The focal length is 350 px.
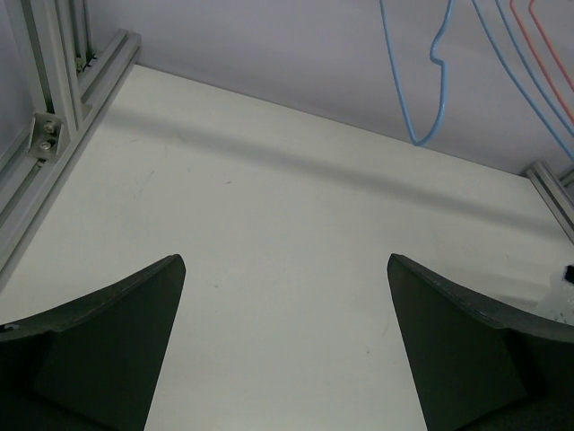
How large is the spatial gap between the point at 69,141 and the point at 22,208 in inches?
4.33

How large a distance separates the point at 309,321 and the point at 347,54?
1.724 ft

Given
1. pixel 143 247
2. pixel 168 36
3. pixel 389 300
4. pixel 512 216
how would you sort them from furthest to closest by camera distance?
pixel 512 216
pixel 168 36
pixel 389 300
pixel 143 247

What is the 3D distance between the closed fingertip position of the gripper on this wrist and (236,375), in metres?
0.284

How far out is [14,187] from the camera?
39.6 cm

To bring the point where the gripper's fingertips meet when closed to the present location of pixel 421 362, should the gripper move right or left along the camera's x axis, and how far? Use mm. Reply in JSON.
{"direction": "right", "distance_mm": 45}

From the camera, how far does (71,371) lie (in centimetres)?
7.4

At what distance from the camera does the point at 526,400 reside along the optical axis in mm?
64

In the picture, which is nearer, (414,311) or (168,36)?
(414,311)

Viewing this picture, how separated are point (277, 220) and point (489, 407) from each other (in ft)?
1.542

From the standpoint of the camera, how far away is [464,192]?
767mm

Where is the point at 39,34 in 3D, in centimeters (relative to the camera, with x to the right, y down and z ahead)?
(-25.0, -18.6, 34.8)

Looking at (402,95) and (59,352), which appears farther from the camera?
(402,95)

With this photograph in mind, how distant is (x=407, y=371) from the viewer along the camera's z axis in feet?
1.490

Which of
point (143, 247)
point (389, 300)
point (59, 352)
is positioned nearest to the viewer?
point (59, 352)

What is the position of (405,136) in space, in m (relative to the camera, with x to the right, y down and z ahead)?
(0.282, -0.205, 0.845)

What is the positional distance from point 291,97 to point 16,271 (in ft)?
1.920

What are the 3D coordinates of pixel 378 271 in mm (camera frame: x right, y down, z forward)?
(137, 78, 542)

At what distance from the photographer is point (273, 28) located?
652 mm

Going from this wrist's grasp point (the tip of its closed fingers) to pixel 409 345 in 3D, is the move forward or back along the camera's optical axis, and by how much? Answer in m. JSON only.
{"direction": "back", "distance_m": 0.024}

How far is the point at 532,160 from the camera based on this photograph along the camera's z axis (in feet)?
2.994

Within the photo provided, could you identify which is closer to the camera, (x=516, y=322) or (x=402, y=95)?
(x=516, y=322)

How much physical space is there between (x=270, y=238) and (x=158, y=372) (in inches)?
15.47

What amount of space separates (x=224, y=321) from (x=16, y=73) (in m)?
0.382

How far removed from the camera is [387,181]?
696 mm

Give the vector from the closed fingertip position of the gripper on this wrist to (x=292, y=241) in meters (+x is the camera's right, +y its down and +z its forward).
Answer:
(0.007, 0.014, 0.375)

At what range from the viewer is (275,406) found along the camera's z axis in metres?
0.377
